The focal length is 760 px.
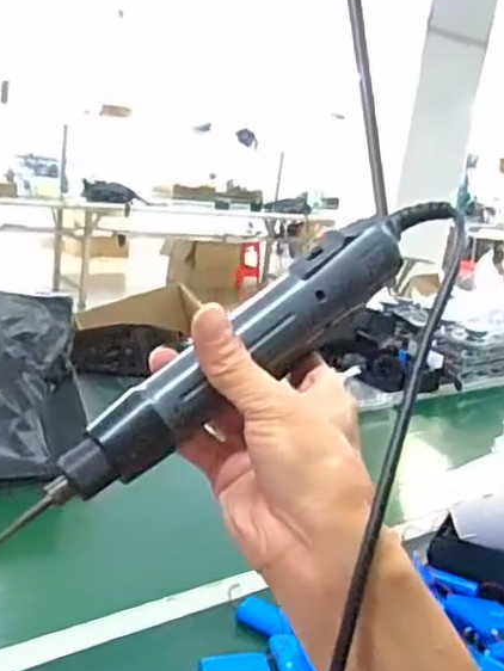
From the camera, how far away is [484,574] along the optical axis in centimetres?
95.3

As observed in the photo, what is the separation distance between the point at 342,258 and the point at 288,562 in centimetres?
14.7

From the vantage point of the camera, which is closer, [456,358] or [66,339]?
[66,339]

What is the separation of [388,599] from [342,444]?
62 mm

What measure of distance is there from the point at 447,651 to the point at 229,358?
0.480 ft

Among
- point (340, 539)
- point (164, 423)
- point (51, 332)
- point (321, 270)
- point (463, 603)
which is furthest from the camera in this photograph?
point (51, 332)

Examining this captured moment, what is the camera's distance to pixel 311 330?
1.195ft

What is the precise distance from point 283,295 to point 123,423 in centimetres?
9.8

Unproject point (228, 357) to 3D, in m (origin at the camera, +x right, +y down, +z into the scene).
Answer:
(-0.010, 0.009, 0.322)

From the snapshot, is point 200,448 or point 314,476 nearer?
point 314,476

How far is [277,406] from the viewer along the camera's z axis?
1.005 feet

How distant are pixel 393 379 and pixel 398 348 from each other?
3.30 inches

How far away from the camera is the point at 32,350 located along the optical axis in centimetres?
119.9

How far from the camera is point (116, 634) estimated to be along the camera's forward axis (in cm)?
74.1

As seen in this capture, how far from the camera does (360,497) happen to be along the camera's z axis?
297 mm

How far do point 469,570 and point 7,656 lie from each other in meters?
0.562

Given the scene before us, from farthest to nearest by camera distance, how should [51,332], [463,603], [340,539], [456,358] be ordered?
[456,358] > [51,332] > [463,603] > [340,539]

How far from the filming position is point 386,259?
1.242 feet

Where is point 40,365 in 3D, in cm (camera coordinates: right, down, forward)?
(-33.6, 4.9, 120.0)

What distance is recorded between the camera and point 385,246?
0.376 meters

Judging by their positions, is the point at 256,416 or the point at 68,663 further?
the point at 68,663

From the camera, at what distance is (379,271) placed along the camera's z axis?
37.8 cm

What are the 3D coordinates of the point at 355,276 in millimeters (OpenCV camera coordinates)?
(50, -29, 369)
